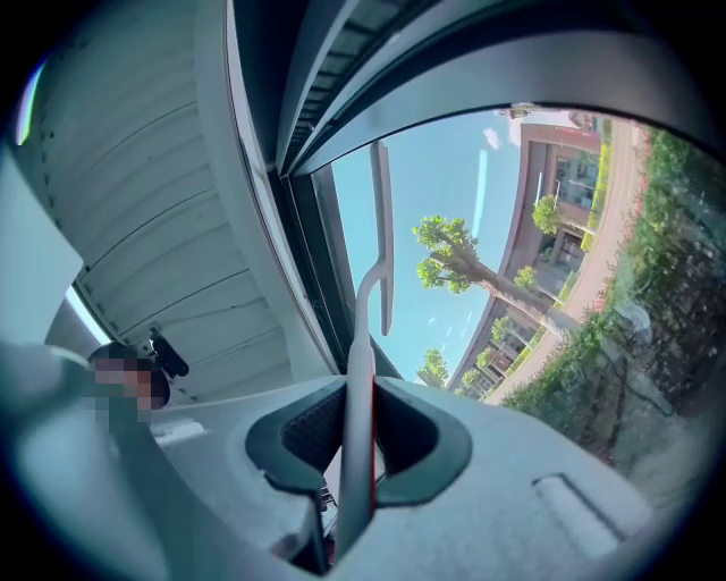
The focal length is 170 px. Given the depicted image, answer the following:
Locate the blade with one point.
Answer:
[382, 227]

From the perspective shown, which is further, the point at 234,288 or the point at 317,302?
the point at 234,288

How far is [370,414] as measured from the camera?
0.277 feet

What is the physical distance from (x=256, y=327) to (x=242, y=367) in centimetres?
62.3

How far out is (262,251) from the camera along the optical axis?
1.035 metres

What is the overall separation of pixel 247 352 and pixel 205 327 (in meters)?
0.523

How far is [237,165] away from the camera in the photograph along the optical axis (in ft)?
2.317

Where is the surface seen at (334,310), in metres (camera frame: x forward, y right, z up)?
(0.579, -0.104, -0.057)

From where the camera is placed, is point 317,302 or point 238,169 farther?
point 238,169

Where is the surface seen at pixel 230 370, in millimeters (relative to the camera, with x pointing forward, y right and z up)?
(1597, -1549, -890)

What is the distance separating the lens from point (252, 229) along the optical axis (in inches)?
37.44

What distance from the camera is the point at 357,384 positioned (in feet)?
0.312

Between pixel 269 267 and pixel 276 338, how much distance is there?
3.126 ft

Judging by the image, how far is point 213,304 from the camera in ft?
4.042

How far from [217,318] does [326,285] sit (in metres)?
1.493

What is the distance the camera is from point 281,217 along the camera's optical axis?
387mm

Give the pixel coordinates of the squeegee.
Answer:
[360,340]

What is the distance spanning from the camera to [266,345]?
1685mm

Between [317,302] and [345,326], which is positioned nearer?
[317,302]
